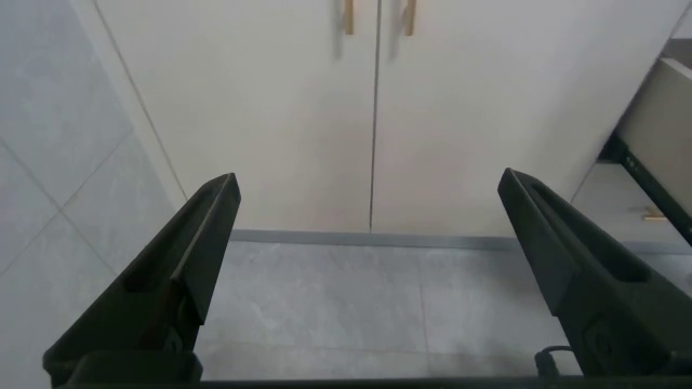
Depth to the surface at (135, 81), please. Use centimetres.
Along the camera's viewing axis, the surface at (135, 81) is 58.0cm out.
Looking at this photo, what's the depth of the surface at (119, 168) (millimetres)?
From where the picture was taken, the surface at (119, 168) is about 601mm away.
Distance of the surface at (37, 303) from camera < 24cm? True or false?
False
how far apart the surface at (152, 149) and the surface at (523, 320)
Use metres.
The Euclidean distance from the surface at (152, 149) to the surface at (523, 320) measures 0.902m.
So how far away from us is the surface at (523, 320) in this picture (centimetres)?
The surface at (523, 320) appears at a camera distance of 83.1cm.
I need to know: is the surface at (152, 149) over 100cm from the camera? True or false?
False
